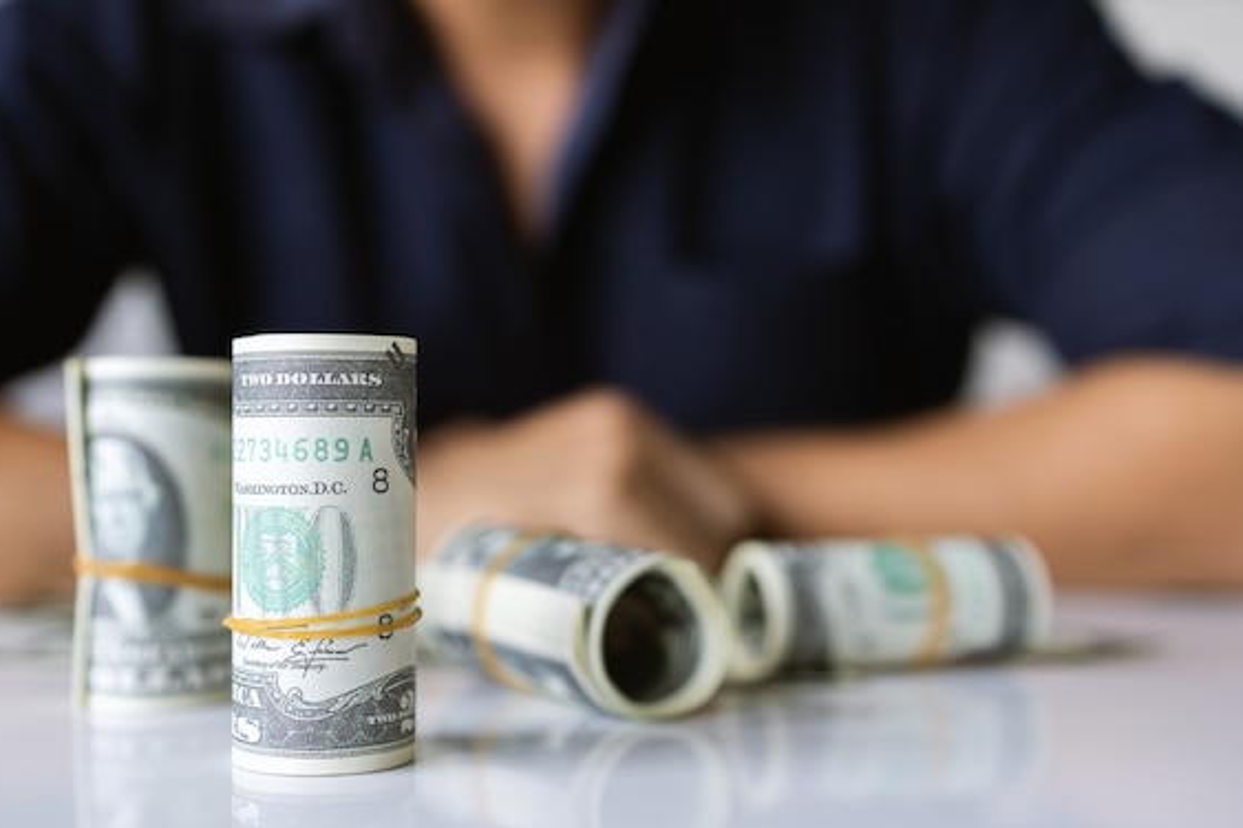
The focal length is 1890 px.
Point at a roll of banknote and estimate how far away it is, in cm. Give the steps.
Pixel: (325, 555)
Endpoints: (321, 771), (325, 334)
Span in the image = sqrt((325 - 321)**2 + (771 - 334)**2) = 437 px
Actual span ~ 6.8 cm
Distance from the camera = focal length * actual span / span in the image = 1890 * 6.8 / 437 = 29.4 cm
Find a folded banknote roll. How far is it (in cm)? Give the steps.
Pixel: (879, 603)
Endpoints: (729, 612), (1047, 595)
Span in the image = sqrt((1047 - 729)**2 + (612 - 595)**2) = 318 px
Actual span ~ 6.1 cm
Distance from the camera = focal length * actual span / span in the image = 1890 * 6.1 / 318 = 36.3 cm
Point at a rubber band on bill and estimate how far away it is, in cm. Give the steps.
Pixel: (334, 623)
Endpoints: (230, 630), (420, 614)
Span in the image = sqrt((420 - 230)**2 + (630 - 614)**2) = 191 px
Actual span ~ 2.9 cm
Distance from the camera = focal length * actual span / span in the image = 1890 * 2.9 / 191 = 28.7 cm
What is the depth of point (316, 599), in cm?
29.1
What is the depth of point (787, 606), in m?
0.355
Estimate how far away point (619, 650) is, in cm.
35.1
